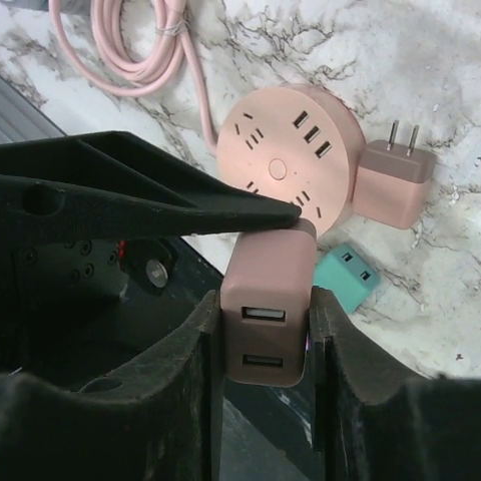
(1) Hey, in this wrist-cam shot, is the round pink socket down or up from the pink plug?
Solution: Up.
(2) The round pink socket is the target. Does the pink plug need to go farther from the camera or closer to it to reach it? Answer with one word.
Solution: Farther.
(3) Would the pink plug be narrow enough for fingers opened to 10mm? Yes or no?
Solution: No.
